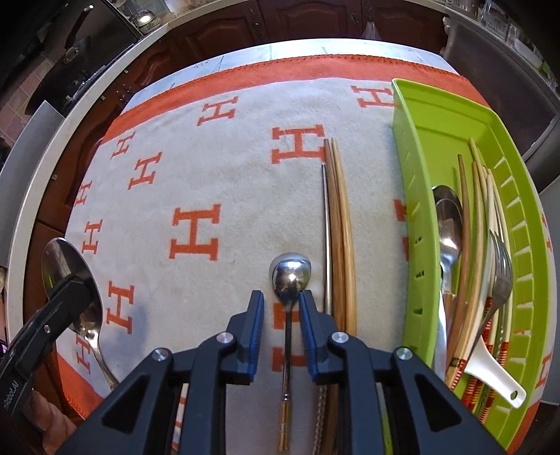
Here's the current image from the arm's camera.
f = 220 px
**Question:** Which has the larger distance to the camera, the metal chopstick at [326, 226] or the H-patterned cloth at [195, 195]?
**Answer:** the H-patterned cloth

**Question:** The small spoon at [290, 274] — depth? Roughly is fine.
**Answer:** 13 cm

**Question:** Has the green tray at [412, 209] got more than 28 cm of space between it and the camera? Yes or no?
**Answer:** no

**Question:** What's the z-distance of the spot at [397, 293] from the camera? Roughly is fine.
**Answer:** 12 cm

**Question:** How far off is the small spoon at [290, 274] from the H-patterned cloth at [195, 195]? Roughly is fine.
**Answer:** 11 cm

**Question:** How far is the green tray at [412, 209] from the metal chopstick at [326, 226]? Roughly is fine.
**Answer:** 6 cm

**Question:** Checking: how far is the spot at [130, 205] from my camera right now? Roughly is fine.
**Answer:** 19 cm

